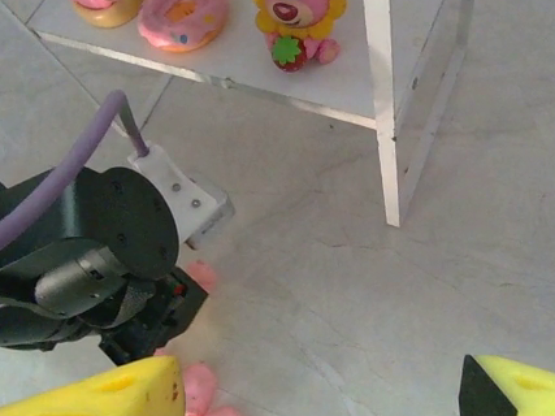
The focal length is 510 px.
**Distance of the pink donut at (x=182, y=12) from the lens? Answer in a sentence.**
The z-distance from the camera to the pink donut at (x=182, y=12) is 34.2 cm.

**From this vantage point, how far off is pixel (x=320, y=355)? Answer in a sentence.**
Pixel (x=320, y=355) is at a depth of 40.8 cm.

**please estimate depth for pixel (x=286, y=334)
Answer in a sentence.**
The distance between the lens and pixel (x=286, y=334) is 42.0 cm.

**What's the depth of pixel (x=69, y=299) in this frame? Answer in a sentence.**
Measured from the camera, pixel (x=69, y=299) is 23.8 cm away.

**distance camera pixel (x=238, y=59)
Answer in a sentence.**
By my estimate, pixel (x=238, y=59) is 33.1 cm from the camera.

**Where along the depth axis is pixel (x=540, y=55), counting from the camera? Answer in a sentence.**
In camera coordinates, pixel (x=540, y=55) has a depth of 46.6 cm.

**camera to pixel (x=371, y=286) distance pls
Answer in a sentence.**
In this image, the depth of pixel (x=371, y=286) is roughly 41.9 cm.

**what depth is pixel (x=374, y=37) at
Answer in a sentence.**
The z-distance from the camera to pixel (x=374, y=37) is 22.1 cm.

